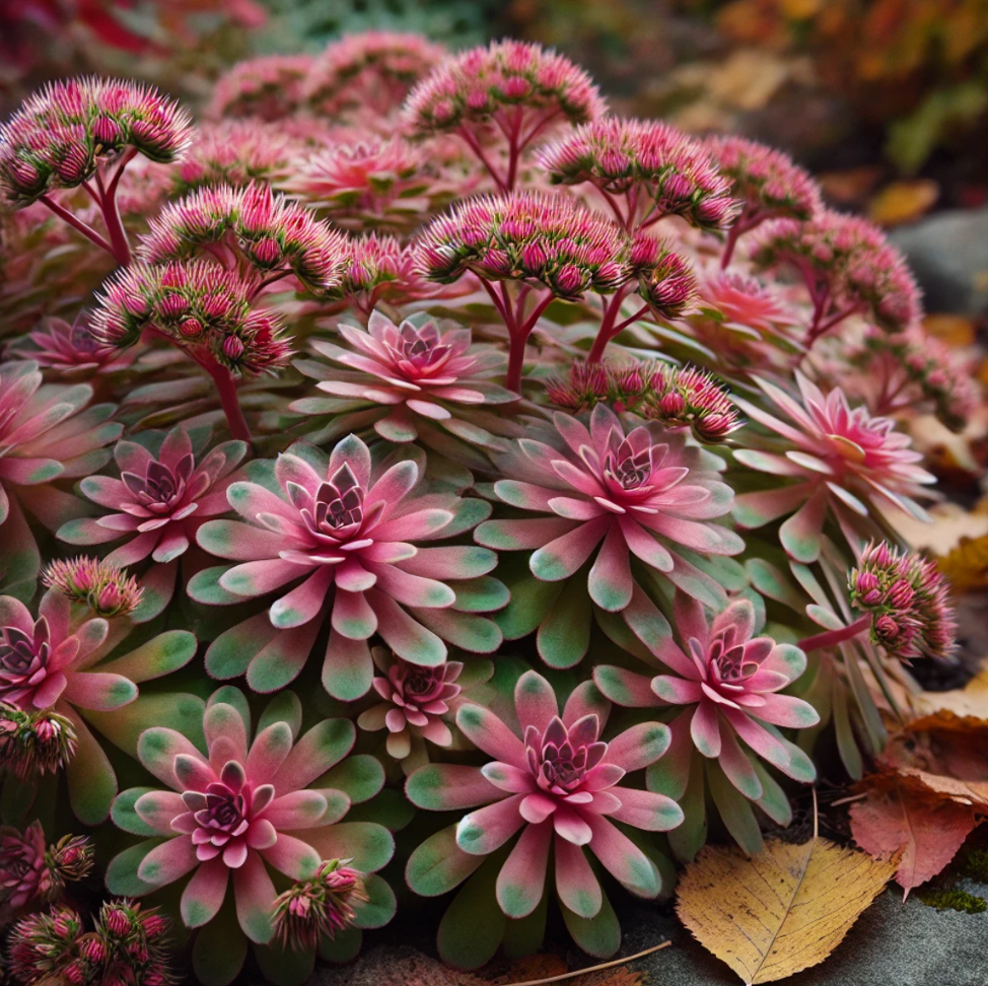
Next: overall length of the pink flower cluster at x=250, y=235. Tell me briefly. Looks like 6.5 cm.
Can I get the width of the pink succulent rosette at x=344, y=569? Tell me briefly. I'd say 9.8 cm.
How wide does the brown leaf at x=909, y=827 measure? Tell me briefly. Around 4.0 cm, I'd say.
I need the width of the red stem at x=226, y=397. Tell me briefly. Approximately 0.6 cm.
What's the z-distance of the red stem at x=226, y=397 from the camera? Tell me briefly. Looks like 47.5 cm.
